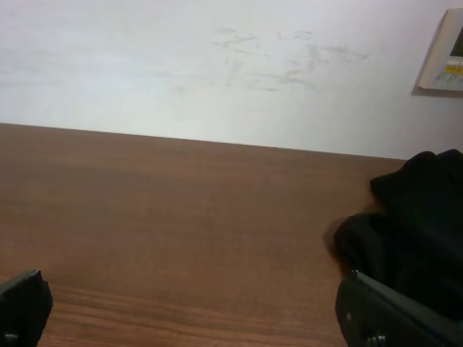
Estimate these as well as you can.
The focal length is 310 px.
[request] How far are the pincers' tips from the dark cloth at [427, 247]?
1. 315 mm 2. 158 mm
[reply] 1. 315 mm
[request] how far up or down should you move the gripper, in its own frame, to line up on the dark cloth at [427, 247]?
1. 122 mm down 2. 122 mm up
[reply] 1. 122 mm down
